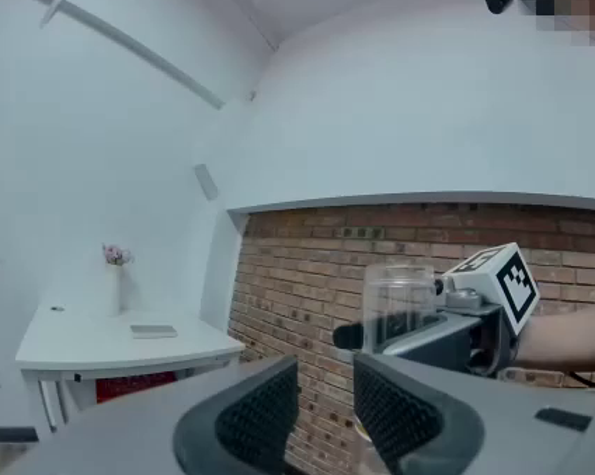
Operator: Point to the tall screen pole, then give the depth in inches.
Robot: This image doesn't seem to have a tall screen pole in it.
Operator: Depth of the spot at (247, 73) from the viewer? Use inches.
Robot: 56.9 in.
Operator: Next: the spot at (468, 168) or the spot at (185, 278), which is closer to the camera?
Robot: The spot at (468, 168).
